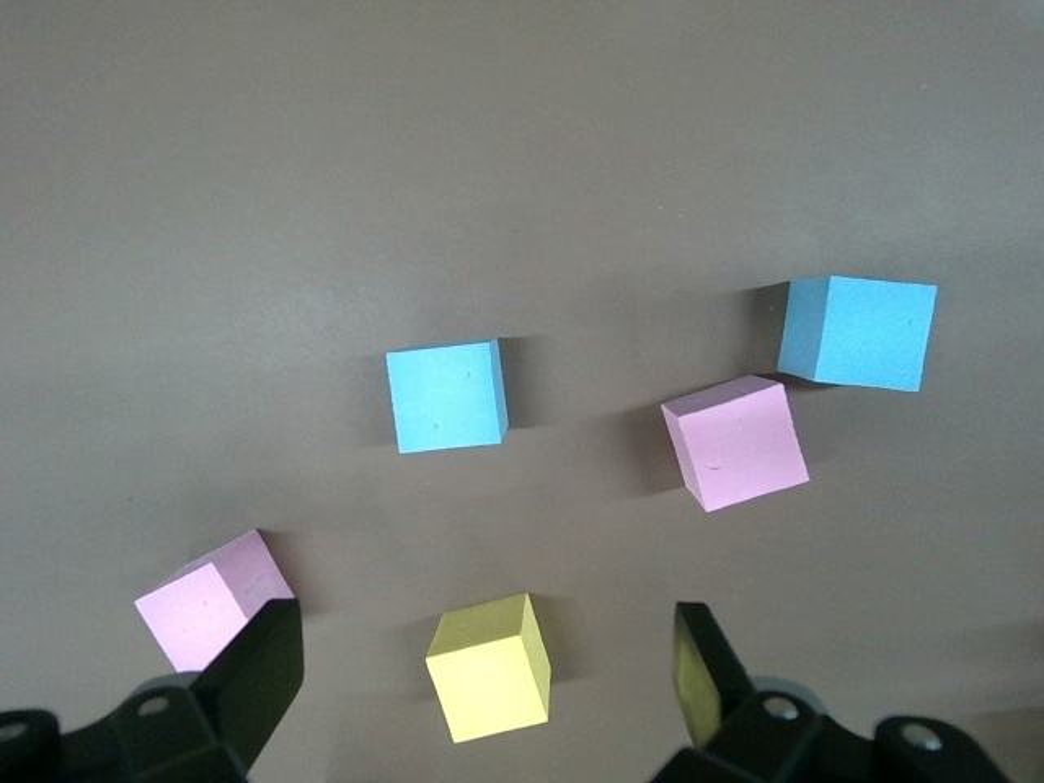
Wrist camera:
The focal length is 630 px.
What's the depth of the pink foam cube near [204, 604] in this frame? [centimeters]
39.1 centimetres
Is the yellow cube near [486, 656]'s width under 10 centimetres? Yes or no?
yes
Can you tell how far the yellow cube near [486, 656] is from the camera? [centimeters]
38.5 centimetres
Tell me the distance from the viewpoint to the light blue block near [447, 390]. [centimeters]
36.5 centimetres
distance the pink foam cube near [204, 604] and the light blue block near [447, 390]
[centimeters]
20.6 centimetres
